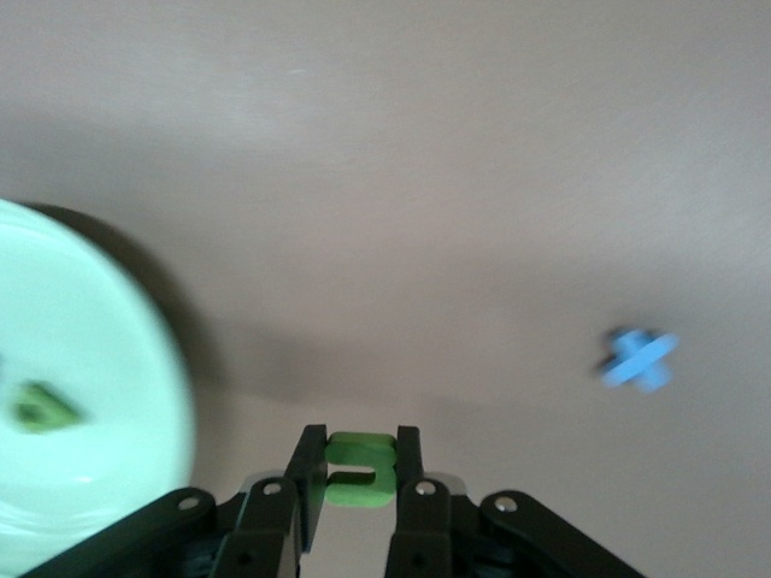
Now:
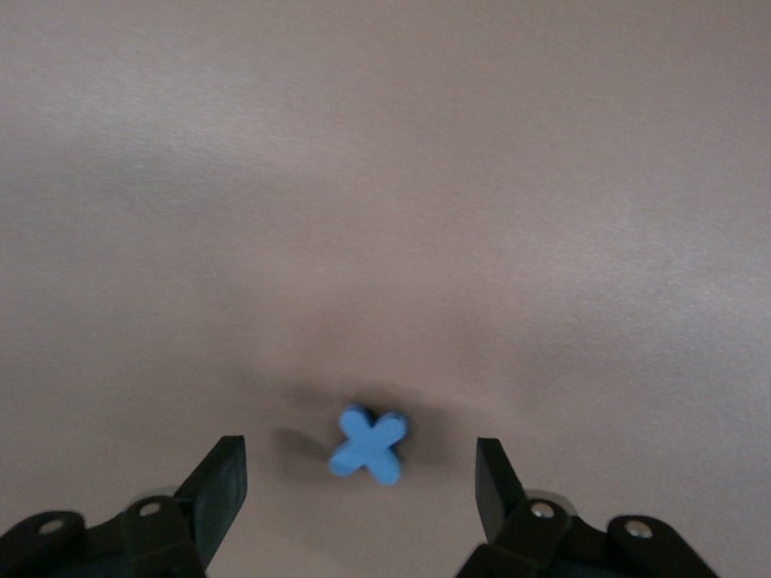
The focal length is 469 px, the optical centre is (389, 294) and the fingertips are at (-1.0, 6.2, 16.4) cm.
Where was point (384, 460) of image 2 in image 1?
[657, 368]
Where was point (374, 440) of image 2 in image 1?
[648, 354]
